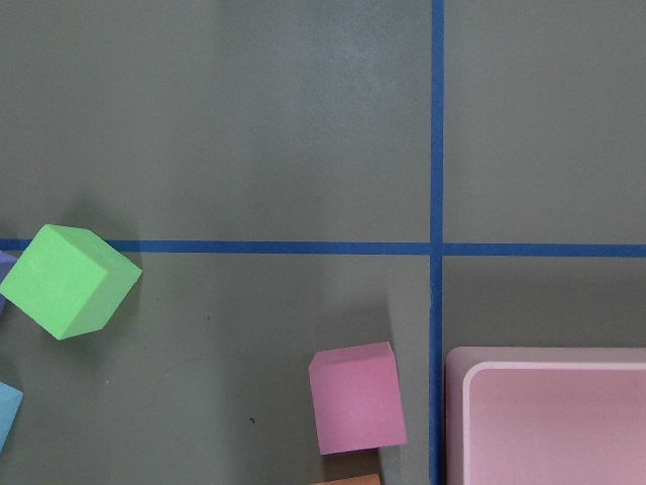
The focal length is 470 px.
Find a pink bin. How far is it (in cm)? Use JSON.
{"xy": [539, 416], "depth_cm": 36.3}
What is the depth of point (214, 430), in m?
0.380
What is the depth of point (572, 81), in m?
0.363
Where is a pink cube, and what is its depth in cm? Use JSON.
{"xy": [353, 379], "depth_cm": 31.1}
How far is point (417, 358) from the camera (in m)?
0.369
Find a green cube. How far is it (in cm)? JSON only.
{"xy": [68, 280], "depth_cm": 32.9}
